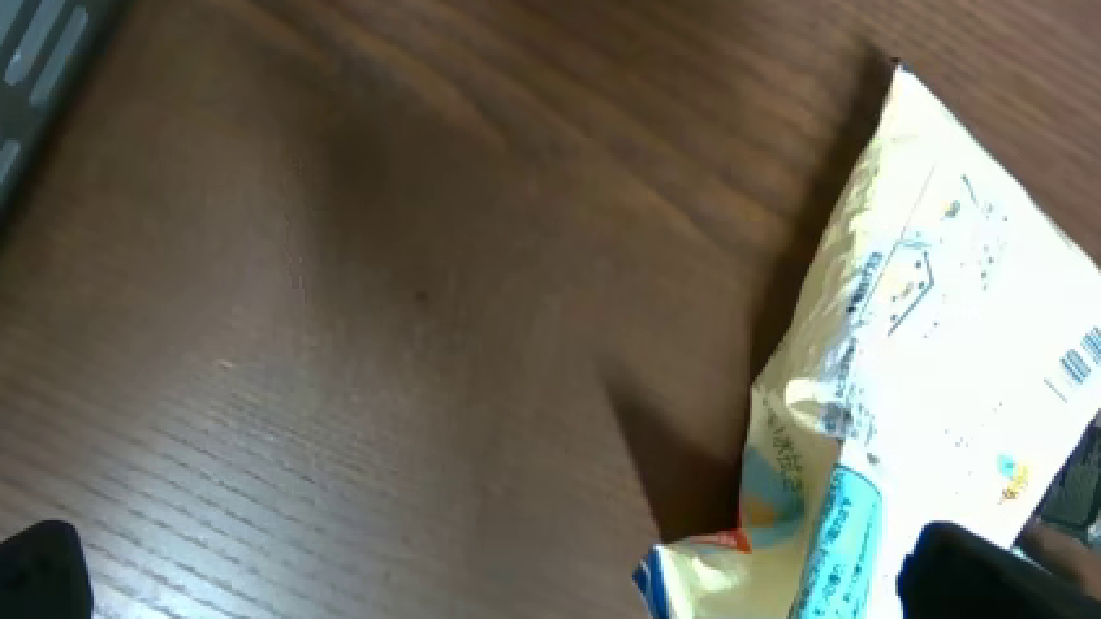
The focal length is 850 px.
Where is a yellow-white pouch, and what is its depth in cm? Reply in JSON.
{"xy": [964, 339], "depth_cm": 24.9}
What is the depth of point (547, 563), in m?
0.27
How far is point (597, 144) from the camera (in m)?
0.28
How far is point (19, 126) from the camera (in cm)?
19.9
